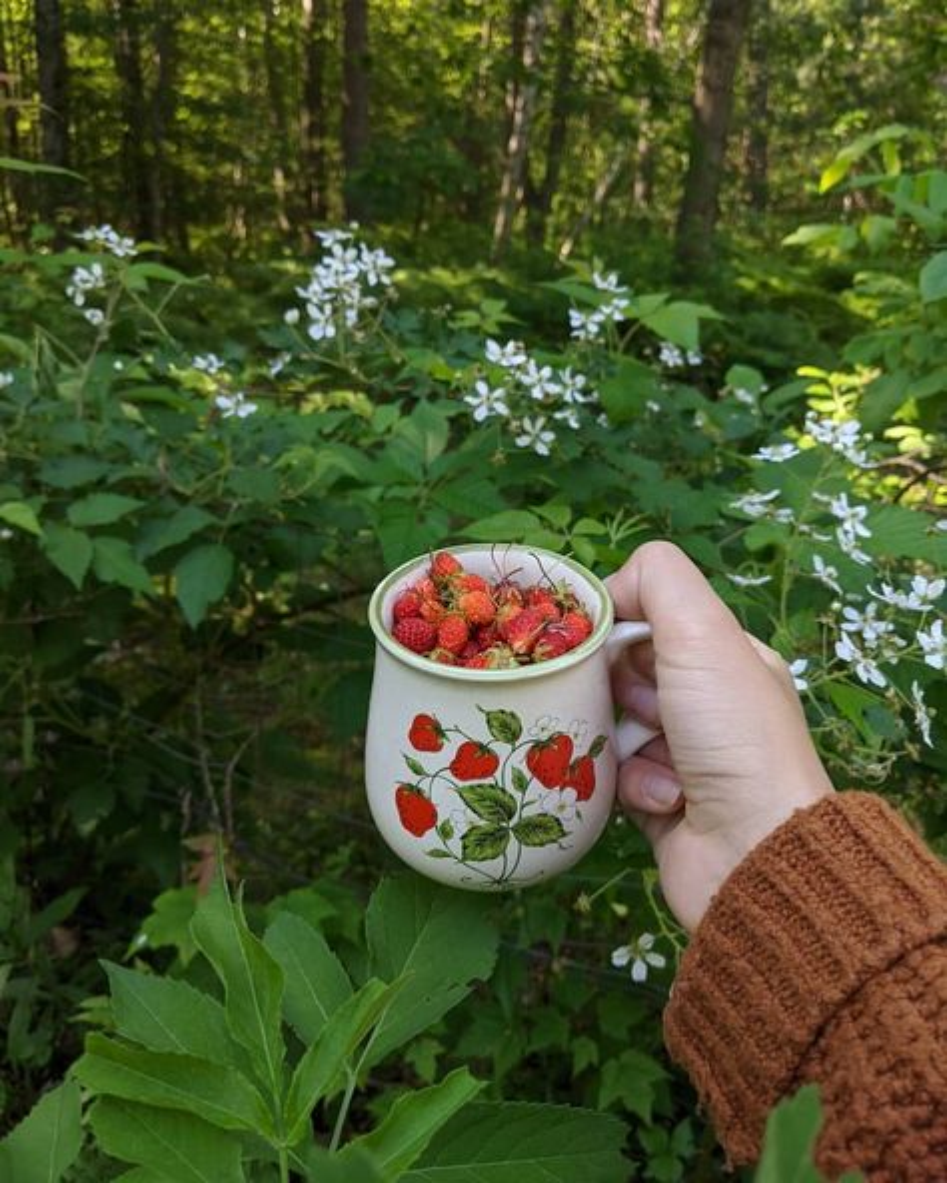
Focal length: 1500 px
* **true width of the mug at (498, 740) (cm):** 8.3
* **the mug rim len (cm):** 8.1
* **camera-to-green leaf at (244, 980) distance (cm):** 41.3
* **closest between the mug at (498, 740) and the mug handle:** mug
* **estimated depth of the mug rim (cm):** 47.2
